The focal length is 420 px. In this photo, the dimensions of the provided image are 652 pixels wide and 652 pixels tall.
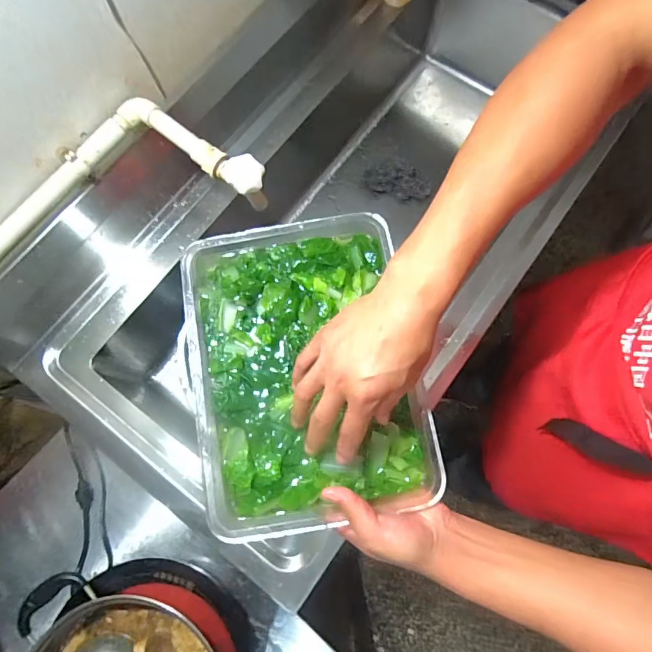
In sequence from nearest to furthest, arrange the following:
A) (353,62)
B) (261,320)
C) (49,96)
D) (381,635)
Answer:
(261,320) < (49,96) < (353,62) < (381,635)

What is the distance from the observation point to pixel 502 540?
38.4 centimetres

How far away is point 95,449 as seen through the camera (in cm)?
67.5

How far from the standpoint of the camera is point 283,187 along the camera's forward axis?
1.215 meters

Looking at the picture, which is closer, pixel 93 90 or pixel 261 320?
pixel 261 320

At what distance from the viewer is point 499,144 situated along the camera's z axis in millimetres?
327

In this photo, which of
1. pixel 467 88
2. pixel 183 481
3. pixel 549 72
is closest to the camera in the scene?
pixel 549 72

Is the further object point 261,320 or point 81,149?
point 81,149

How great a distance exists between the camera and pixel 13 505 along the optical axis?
2.235 ft

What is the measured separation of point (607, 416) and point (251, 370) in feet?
1.449

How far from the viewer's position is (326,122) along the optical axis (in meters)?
1.073

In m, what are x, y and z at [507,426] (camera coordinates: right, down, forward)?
(0.302, 0.167, 0.698)

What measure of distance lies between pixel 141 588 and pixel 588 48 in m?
0.734

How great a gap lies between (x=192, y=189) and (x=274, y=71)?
11.56 inches

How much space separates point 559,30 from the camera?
318mm

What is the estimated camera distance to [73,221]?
68.8 centimetres

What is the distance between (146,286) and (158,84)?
30.8 cm

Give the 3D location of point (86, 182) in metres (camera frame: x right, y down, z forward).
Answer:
(-0.334, -0.200, 0.583)

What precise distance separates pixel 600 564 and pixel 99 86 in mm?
772

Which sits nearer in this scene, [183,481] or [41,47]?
[41,47]

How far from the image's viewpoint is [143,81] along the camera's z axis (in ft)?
1.976

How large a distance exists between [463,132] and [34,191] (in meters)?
0.943

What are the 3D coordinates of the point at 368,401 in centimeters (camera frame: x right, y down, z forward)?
(3.6, 6.3, 34.8)
